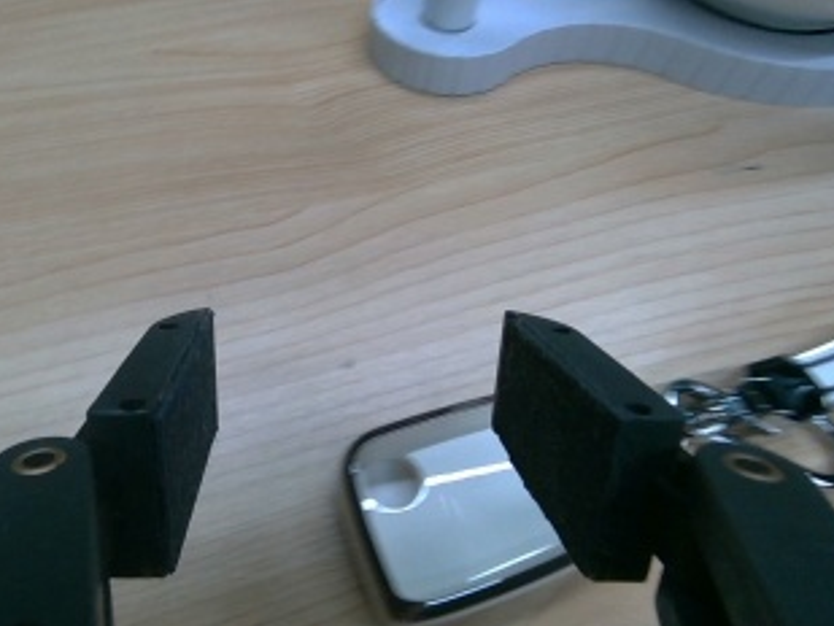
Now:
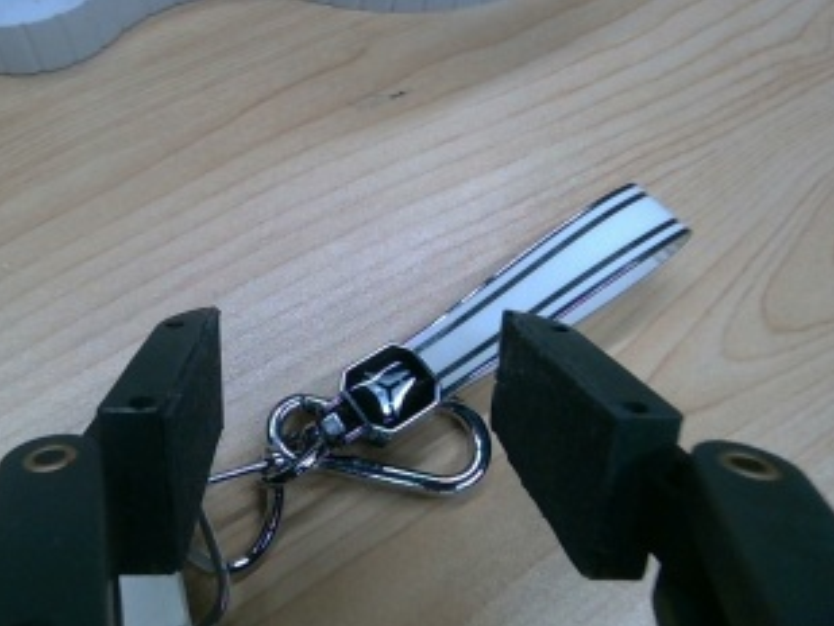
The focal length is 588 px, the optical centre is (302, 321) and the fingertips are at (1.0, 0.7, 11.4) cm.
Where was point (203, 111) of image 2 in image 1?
[582, 150]
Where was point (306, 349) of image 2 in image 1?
[682, 349]
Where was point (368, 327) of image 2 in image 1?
[734, 345]
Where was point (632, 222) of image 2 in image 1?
out of view
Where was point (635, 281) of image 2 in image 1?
out of view
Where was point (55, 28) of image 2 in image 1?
[479, 63]
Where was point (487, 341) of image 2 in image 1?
out of view
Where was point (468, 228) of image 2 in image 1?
[821, 287]
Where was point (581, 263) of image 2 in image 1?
out of view
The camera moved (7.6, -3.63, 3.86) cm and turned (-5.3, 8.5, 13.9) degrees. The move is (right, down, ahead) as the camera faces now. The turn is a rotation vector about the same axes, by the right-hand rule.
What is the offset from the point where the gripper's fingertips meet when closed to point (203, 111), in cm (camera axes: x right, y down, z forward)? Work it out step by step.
Match in image 1: (582, 150)
Lens distortion: small
With the camera's turn undone = (582, 150) rotated by (5.3, -8.5, -13.9) degrees = (436, 49)
Parallax in x = 436 − 203 = 233 px
Pixels from centre = 436 − 302 = 134 px
Depth = (focal length × move right − pixels from centre × move ahead) ÷ parallax = (588 × 7.6 − 134 × 3.86) ÷ 233 = (4468.8 − 517.24) ÷ 233 = 3951.56 ÷ 233 = 17.0 cm
Right of the camera = (x − centre x) × depth ÷ focal length = (203 − 302) × 17.0 ÷ 588 = -2.9 cm
Down from the camera = (y − centre y) × depth ÷ focal length = (111 − 321) × 17.0 ÷ 588 = -6.1 cm
From the fingertips = (right, down, depth) − fingertips = (-2.9, -6.1, 17.0) − (1.0, 0.7, 11.4) = (-3.9, -6.8, 5.6) cm
Is that point where the fingertips would close? no
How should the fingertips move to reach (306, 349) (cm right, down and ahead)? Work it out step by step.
Match in image 1: (682, 349)
Lens distortion: small
With the camera's turn undone = (682, 349) rotated by (5.3, -8.5, -13.9) degrees = (561, 219)
Parallax in x = 561 − 306 = 255 px
Pixels from centre = 561 − 302 = 259 px
Depth = (focal length × move right − pixels from centre × move ahead) ÷ parallax = (588 × 7.6 − 259 × 3.86) ÷ 255 = (4468.8 − 999.74) ÷ 255 = 3469.06 ÷ 255 = 13.6 cm
Right of the camera = (x − centre x) × depth ÷ focal length = (306 − 302) × 13.6 ÷ 588 = 0.1 cm
Down from the camera = (y − centre y) × depth ÷ focal length = (349 − 321) × 13.6 ÷ 588 = 0.6 cm
From the fingertips = (right, down, depth) − fingertips = (0.1, 0.6, 13.6) − (1.0, 0.7, 11.4) = (-0.9, -0.1, 2.2) cm
Is that point where the fingertips would close? no
